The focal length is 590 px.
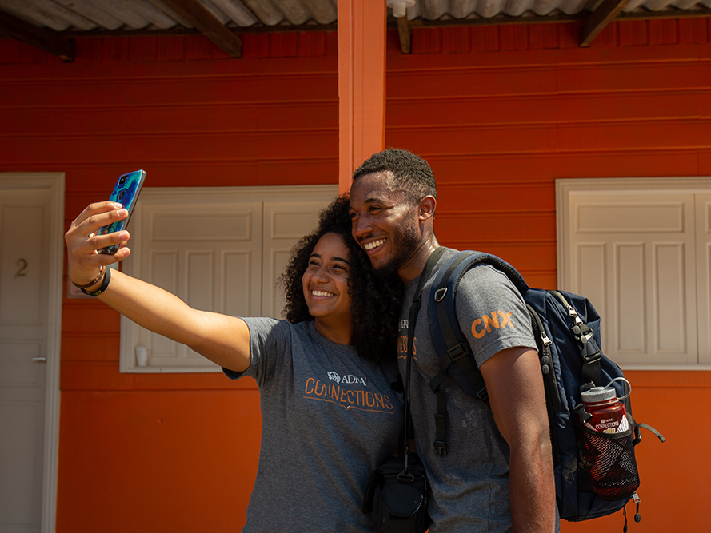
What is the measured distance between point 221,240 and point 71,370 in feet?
4.70

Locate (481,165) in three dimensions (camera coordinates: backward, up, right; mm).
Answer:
(-4173, 723, 901)

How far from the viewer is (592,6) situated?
382 cm

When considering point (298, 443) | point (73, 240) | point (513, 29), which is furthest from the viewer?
point (513, 29)

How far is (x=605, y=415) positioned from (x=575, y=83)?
3.22 metres

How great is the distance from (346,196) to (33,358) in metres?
3.52

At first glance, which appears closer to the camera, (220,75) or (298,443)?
(298,443)

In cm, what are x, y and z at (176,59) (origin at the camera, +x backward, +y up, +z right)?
(-438, 154, -133)

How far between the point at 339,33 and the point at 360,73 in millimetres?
173

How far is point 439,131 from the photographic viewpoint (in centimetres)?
420

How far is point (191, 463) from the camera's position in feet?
13.9

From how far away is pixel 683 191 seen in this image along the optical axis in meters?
4.03

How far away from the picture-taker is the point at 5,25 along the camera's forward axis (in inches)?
154

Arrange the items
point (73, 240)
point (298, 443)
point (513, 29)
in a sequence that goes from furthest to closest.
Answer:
point (513, 29), point (298, 443), point (73, 240)

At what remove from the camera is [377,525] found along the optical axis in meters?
1.63

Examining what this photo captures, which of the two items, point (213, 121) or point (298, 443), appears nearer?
point (298, 443)

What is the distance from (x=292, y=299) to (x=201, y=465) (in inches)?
102

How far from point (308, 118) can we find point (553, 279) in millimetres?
2102

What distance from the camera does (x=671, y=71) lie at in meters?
4.07

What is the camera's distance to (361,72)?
2.10 metres

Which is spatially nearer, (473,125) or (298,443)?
(298,443)

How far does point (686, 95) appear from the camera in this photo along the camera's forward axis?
4.06 metres

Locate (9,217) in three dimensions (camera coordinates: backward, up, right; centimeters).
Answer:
(-457, 37, -265)
